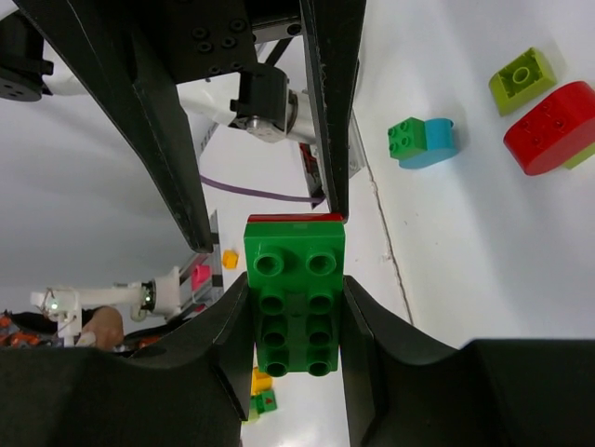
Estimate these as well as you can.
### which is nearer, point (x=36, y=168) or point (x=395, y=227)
For point (x=36, y=168) versus point (x=395, y=227), closer to the camera is point (x=395, y=227).

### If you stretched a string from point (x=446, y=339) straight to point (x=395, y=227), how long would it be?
The vector from point (x=446, y=339) to point (x=395, y=227) has a length of 0.135 meters.

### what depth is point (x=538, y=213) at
In this image, the depth of point (x=538, y=213) is roughly 0.301 meters.

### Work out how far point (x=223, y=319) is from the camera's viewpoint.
In this image, the depth of point (x=223, y=319) is roughly 0.095 meters.

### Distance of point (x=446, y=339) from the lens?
The distance from the camera to point (x=446, y=339) is 0.364 meters.

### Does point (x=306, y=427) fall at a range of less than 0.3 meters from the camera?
No.

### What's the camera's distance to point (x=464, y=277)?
By my estimate, point (x=464, y=277) is 0.353 meters from the camera.

